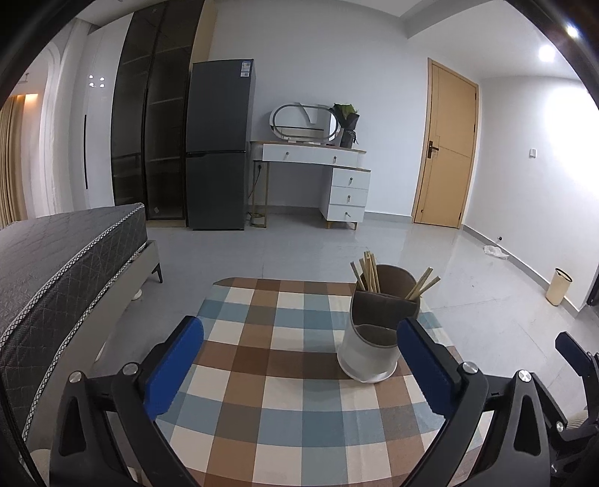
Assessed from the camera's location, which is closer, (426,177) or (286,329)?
(286,329)

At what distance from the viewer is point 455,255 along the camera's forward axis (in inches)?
70.72

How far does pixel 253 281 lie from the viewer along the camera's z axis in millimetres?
610

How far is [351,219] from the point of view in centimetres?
198.6

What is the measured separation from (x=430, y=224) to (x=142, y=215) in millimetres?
2990

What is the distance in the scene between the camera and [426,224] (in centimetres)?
257.1

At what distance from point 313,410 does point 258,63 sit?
248.9 cm

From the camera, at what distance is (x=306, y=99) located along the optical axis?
1843 mm

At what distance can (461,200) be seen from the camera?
98.40 inches

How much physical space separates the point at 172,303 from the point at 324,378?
2.945 ft

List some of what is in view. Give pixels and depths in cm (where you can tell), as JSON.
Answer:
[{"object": "checked tablecloth", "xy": [270, 360], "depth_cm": 38.5}, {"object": "door", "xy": [449, 150], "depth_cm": 216.8}, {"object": "white dresser", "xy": [330, 176], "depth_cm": 186.2}, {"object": "grey bed", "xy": [64, 262]}, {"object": "fridge", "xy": [221, 150], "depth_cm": 151.7}]

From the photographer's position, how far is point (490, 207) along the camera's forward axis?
2.127m

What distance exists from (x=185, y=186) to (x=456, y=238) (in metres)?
2.900

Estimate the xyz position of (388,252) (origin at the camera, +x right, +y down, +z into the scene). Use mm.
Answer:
(708, -24, 1729)

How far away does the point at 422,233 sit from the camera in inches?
88.65

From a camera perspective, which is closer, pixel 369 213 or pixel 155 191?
pixel 155 191

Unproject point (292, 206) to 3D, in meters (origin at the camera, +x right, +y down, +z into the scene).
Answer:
(-0.058, -0.500, 2.358)

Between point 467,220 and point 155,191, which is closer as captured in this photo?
point 155,191
